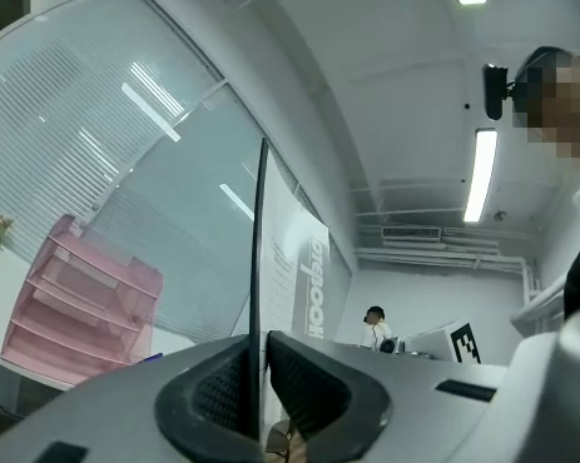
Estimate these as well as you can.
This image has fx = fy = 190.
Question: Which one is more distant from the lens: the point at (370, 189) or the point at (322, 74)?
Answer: The point at (370, 189).

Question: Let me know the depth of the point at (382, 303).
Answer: 2.75m.

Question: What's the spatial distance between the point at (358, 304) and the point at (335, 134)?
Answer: 2.51m.

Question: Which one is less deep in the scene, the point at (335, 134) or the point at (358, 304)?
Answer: The point at (335, 134).

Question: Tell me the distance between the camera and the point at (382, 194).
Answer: 2.73m.

